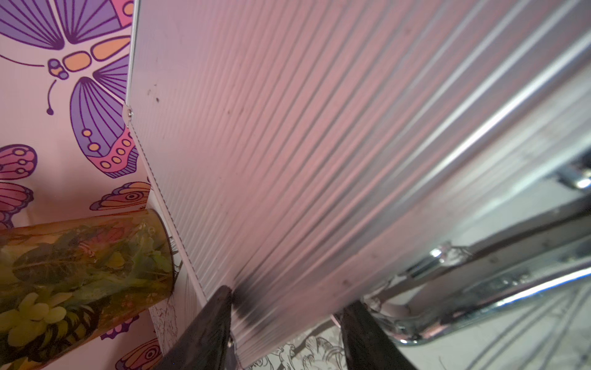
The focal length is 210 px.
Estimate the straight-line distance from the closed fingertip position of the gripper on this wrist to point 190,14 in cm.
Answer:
13.1

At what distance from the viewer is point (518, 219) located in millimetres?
77

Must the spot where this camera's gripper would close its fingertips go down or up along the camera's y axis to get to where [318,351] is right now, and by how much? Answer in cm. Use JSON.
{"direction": "down", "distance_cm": 6.0}

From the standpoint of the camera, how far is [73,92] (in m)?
0.226

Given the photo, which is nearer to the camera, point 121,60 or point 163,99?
point 163,99

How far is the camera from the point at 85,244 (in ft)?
0.908

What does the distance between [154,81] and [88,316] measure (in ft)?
0.953

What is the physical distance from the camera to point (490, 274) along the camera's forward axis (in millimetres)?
83

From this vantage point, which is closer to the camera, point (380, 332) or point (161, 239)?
point (380, 332)

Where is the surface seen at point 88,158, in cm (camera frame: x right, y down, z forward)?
(-27.4, -2.9, 28.7)

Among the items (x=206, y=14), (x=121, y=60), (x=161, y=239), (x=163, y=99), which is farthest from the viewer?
(x=161, y=239)

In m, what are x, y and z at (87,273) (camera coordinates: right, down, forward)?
(-0.251, 0.110, 0.262)

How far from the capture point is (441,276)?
93 millimetres

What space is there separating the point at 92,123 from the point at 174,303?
25.4cm

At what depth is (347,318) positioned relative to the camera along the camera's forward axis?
0.258 feet

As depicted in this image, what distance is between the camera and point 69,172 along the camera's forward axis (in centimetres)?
28.6

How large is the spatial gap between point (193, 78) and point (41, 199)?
36.7 centimetres

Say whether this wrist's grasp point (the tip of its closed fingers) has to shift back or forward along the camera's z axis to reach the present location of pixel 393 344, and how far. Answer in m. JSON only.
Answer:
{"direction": "back", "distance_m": 0.032}

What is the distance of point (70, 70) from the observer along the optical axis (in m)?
0.211

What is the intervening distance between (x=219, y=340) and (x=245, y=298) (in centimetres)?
2.3

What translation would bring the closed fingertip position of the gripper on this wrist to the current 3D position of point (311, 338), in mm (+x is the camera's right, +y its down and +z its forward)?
(18, 54, 51)

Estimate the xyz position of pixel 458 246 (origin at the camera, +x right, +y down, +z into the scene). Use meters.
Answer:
(0.074, 0.026, 0.088)

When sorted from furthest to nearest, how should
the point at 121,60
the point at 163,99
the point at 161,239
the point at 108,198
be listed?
the point at 108,198, the point at 161,239, the point at 121,60, the point at 163,99

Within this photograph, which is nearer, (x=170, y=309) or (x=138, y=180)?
(x=170, y=309)

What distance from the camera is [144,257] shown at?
11.93 inches

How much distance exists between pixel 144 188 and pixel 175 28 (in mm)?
355
